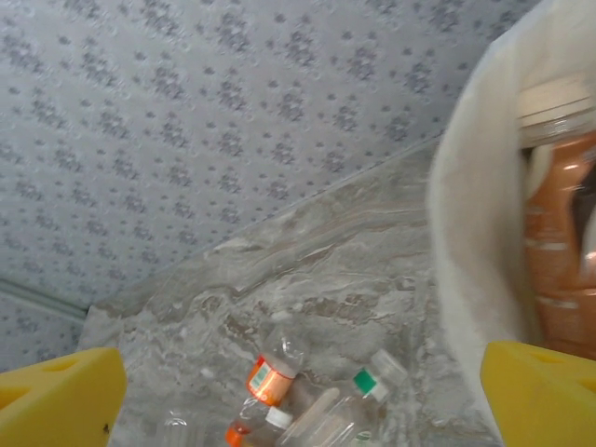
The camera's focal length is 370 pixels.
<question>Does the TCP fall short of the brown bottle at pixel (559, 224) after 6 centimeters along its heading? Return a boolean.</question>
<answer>true</answer>
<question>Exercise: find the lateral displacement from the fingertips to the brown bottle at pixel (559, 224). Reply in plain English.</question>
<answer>My estimate is 13.1 centimeters to the right.</answer>
